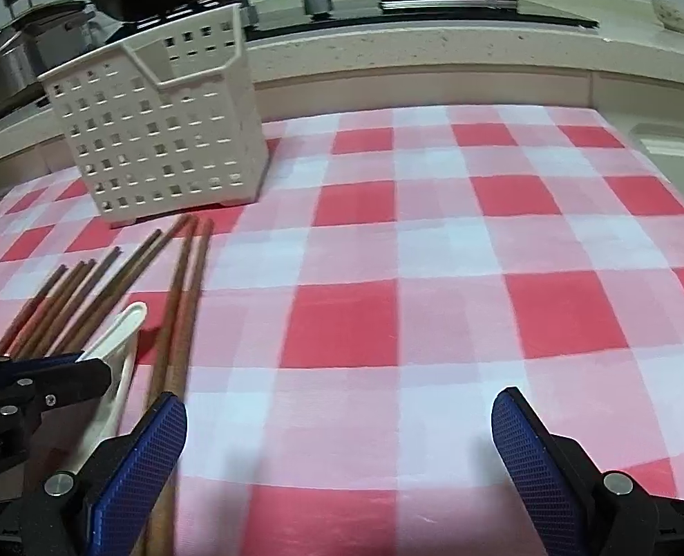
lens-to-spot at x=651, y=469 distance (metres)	0.122
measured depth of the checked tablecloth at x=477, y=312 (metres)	0.202
